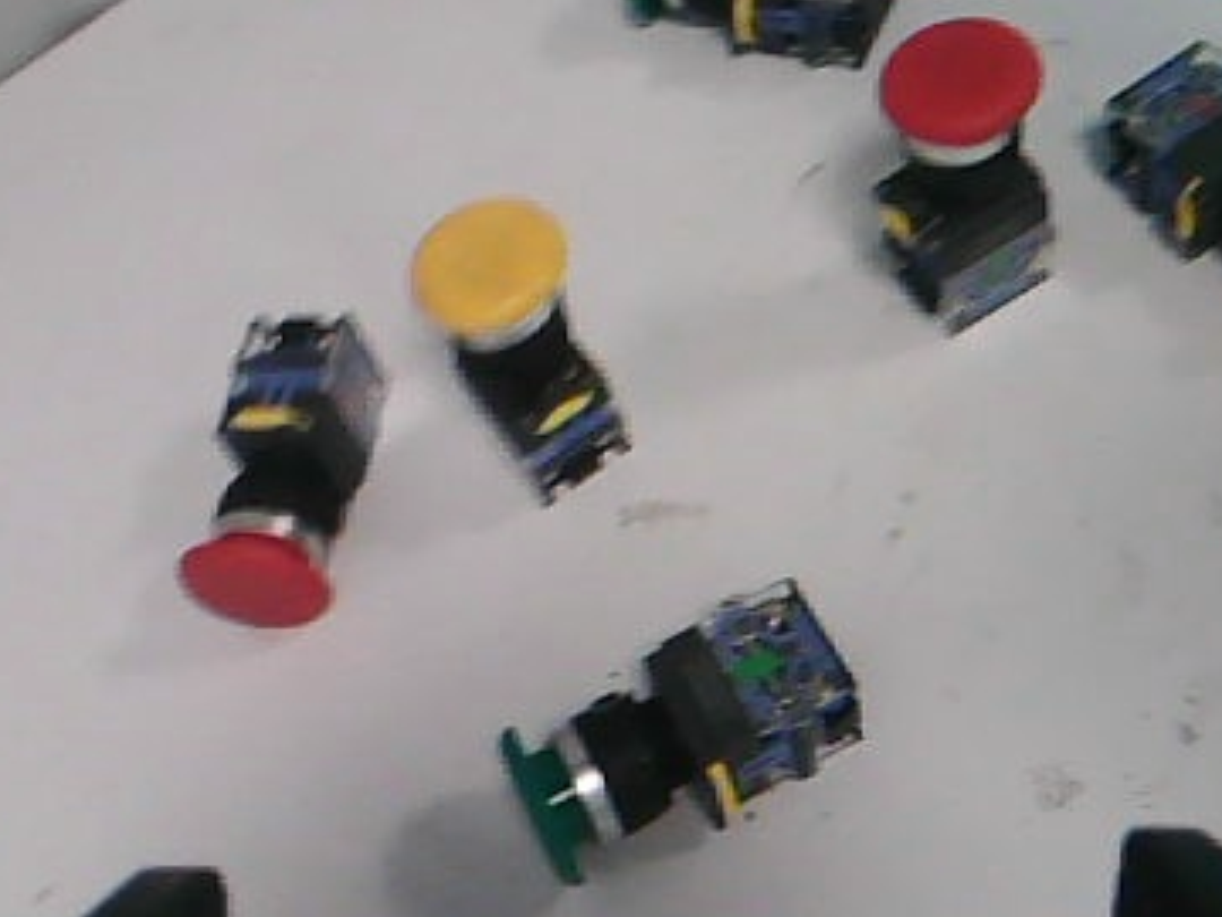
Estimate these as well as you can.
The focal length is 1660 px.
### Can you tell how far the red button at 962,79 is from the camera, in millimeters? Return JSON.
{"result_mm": 392}

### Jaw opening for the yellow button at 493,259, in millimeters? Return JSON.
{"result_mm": 38}

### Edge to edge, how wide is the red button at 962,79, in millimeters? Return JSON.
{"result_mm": 37}

